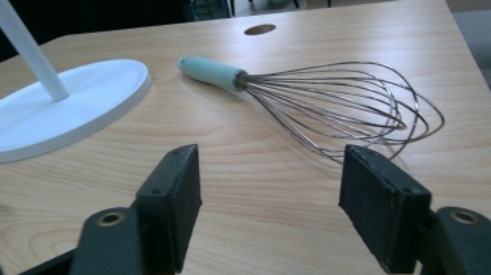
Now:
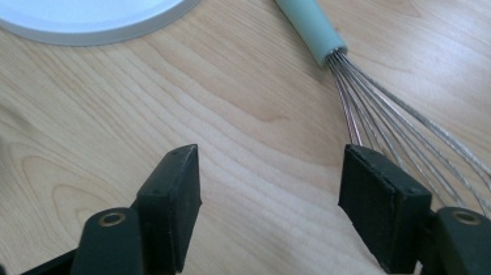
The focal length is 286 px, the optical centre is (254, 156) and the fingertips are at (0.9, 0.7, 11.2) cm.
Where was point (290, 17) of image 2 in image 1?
[203, 79]
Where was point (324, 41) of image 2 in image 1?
[226, 74]
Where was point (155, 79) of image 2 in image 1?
[113, 145]
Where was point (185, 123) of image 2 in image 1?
[143, 159]
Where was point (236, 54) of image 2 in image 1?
[173, 112]
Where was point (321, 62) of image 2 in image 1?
[233, 89]
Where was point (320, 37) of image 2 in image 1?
[221, 73]
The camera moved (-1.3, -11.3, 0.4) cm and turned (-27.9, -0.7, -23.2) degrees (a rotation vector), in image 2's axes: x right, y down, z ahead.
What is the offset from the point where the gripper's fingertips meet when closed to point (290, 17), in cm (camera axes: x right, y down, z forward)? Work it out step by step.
Same point in image 1: (203, 79)
Lens distortion: small
Without the rotation = (203, 79) rotated by (27.9, 0.7, 23.2) degrees = (271, -126)
Shift in y = -126 − 17 = -143 px
Pixels from centre = -126 − 156 = -282 px
Depth = (focal length × move down − pixels from centre × move ahead) / shift = (286 × (-11.3) − (-282) × 0.4) / (-143) = (-3231.8 − (-112.8)) / (-143) = -3119 / (-143) = 21.8 cm
Right of the camera = (x − centre x) × depth / focal length = (290 − 254) × 21.8 / 286 = 2.7 cm
Down from the camera = (y − centre y) × depth / focal length = (17 − 156) × 21.8 / 286 = -10.6 cm
Offset = (right, down, depth) − fingertips = (2.7, -10.6, 21.8) − (0.9, 0.7, 11.2) = (1.8, -11.3, 10.6) cm
Between the fingers? no
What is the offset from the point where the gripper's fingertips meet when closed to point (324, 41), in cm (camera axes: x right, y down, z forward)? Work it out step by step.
Same point in image 1: (226, 74)
Lens distortion: small
Without the rotation = (226, 74) rotated by (27.9, 0.7, 23.2) degrees = (302, -120)
Shift in y = -120 − 41 = -161 px
Pixels from centre = -120 − 156 = -276 px
Depth = (focal length × move down − pixels from centre × move ahead) / shift = (286 × (-11.3) − (-276) × 0.4) / (-161) = (-3231.8 − (-110.4)) / (-161) = -3121.4 / (-161) = 19.4 cm
Right of the camera = (x − centre x) × depth / focal length = (324 − 254) × 19.4 / 286 = 4.7 cm
Down from the camera = (y − centre y) × depth / focal length = (41 − 156) × 19.4 / 286 = -7.8 cm
Offset = (right, down, depth) − fingertips = (4.7, -7.8, 19.4) − (0.9, 0.7, 11.2) = (3.8, -8.5, 8.2) cm
Between the fingers? no
